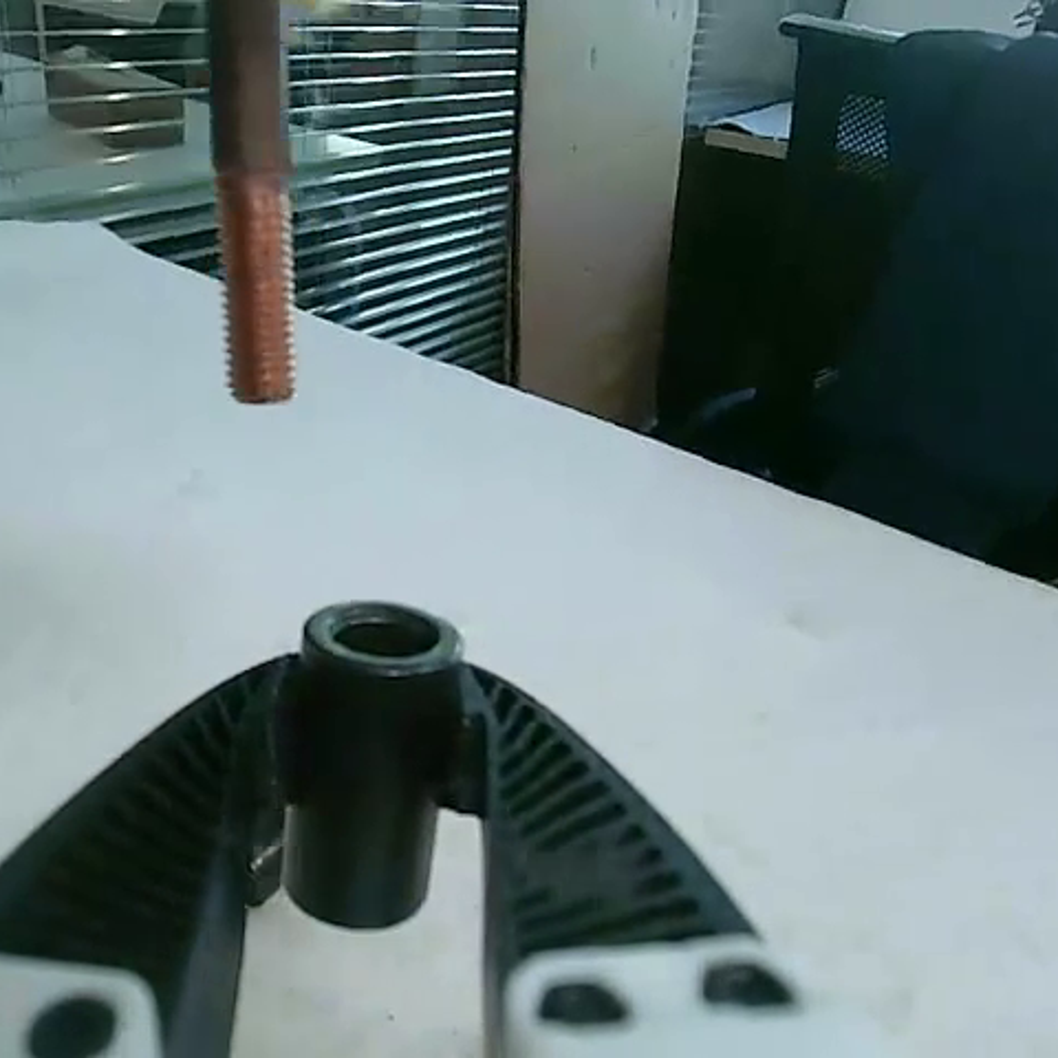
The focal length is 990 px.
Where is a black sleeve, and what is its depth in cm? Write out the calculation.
Location: (366, 829)
Opposite edges: (380, 602), (380, 926)
Span in pixels = 926 − 602 = 324 px
Real span ≈ 4.3 cm
Distance from the camera = focal length × real span ÷ span in pixels = 990 × 4.3 ÷ 324 = 13.1 cm
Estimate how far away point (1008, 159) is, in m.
0.484
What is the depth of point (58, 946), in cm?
8.1
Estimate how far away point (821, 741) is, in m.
0.337
